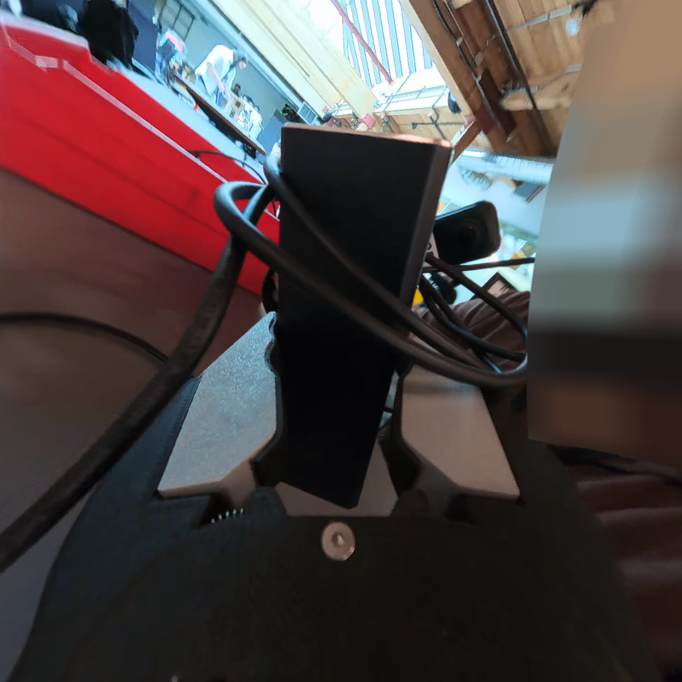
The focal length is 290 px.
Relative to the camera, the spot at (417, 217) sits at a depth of 3.3 inches.
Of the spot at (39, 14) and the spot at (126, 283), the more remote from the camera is the spot at (39, 14).
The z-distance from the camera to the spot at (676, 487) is 8.5 inches.
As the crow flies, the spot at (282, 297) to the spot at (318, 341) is 0.8 inches.
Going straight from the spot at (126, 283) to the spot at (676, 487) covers 18.3 inches.
